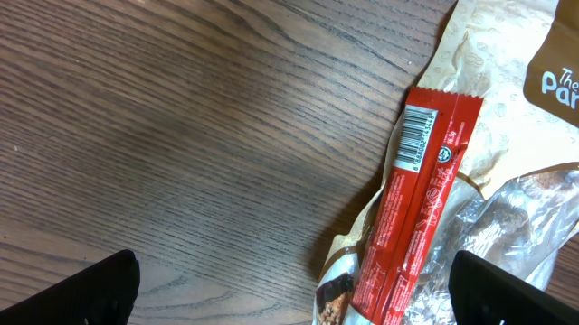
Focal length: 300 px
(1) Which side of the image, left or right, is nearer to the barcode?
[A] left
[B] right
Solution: B
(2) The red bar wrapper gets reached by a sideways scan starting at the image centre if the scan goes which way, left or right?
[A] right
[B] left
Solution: A
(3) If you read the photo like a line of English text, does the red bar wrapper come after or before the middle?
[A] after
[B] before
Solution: A
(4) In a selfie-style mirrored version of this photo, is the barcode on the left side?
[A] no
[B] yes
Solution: B
